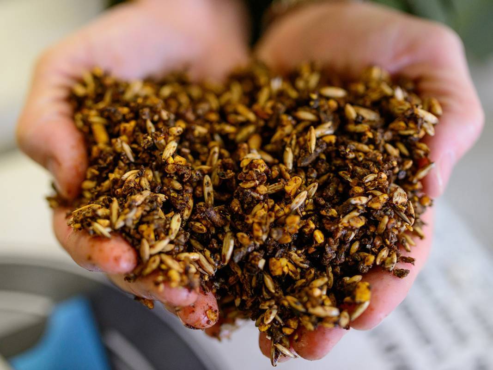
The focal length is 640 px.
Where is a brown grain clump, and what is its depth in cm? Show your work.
Location: (258, 185)
Endpoints: (89, 164), (429, 202)
Size in the image = sqrt((429 - 89)^2 + (202 - 164)^2) = 342 px
Physical size: about 14.0 cm
Depth = focal length * physical size / size in the image = 640 * 14.0 / 342 = 26.2 cm
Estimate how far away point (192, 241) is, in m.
0.251
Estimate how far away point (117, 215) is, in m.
0.240
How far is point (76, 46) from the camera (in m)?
0.335
